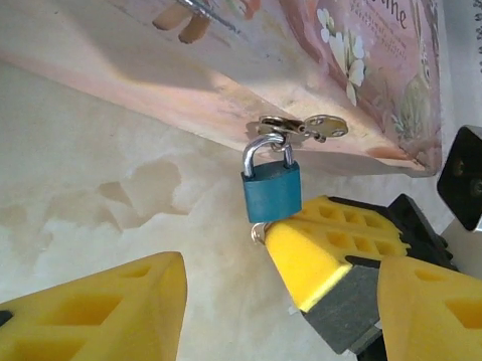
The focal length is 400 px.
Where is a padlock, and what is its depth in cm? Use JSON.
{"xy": [273, 182], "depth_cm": 16.2}
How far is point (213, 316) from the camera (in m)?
0.19
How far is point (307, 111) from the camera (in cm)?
13.9
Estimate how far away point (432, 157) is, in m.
0.22
